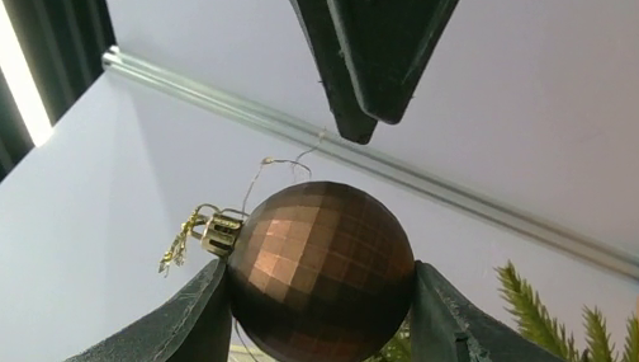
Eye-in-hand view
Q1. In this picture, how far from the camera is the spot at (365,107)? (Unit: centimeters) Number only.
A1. 16.9

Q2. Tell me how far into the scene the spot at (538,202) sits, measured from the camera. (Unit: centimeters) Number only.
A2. 82.5

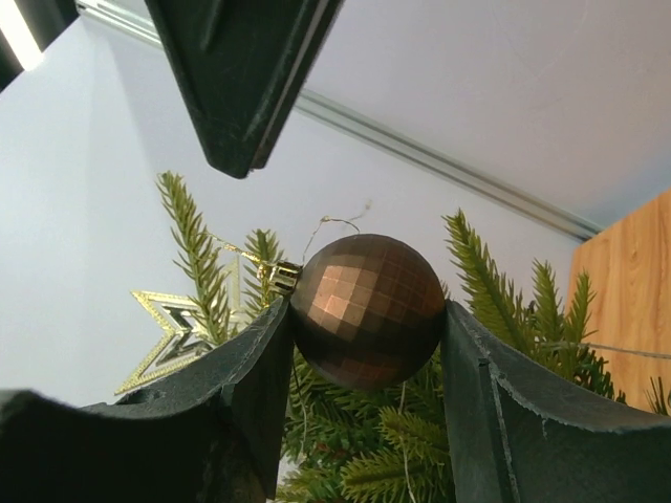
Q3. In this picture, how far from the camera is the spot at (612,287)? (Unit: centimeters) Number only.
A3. 62.2

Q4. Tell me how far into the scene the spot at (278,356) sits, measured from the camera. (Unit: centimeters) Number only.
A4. 11.1

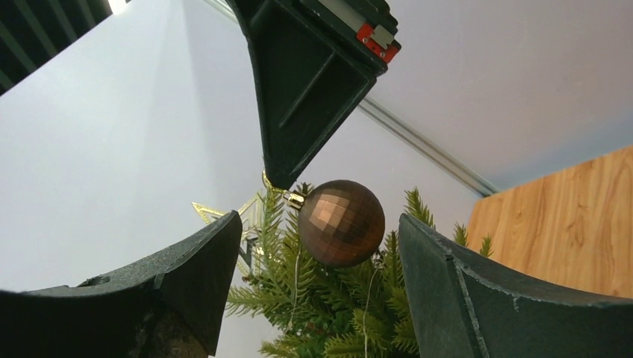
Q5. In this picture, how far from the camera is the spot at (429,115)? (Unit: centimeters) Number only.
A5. 74.2

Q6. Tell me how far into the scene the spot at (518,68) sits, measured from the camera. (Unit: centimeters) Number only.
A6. 56.3

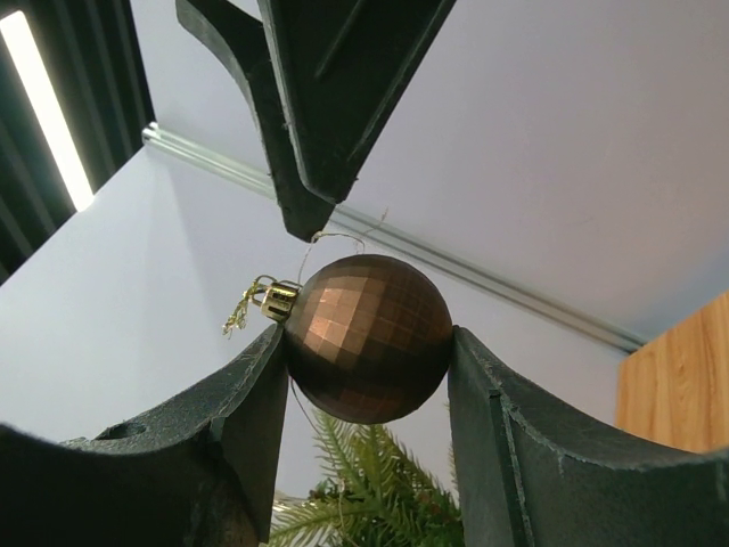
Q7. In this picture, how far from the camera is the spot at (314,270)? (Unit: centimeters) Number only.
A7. 81.5

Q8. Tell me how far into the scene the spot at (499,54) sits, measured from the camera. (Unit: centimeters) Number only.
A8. 59.1

